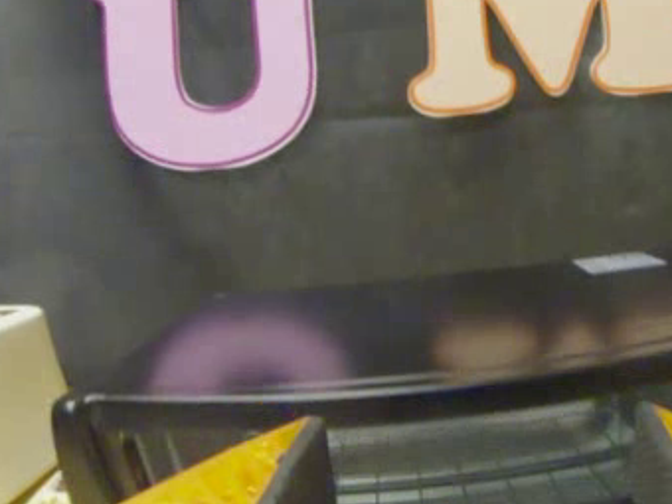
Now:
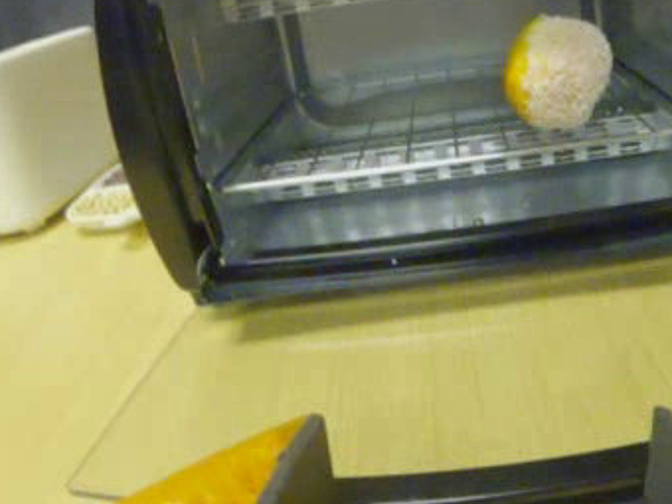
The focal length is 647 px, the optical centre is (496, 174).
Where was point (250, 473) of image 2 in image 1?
on the gripper
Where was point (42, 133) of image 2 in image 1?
out of view
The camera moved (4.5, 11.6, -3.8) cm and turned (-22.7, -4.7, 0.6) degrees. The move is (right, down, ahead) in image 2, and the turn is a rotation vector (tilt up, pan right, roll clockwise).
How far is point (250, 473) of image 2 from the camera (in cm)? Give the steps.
Same point in image 1: it moves with the camera, so can't triangulate
Estimated depth ≈ 11.0 cm
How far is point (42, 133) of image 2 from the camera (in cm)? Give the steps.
Same point in image 1: out of view, so can't triangulate
Estimated depth ≈ 47.2 cm
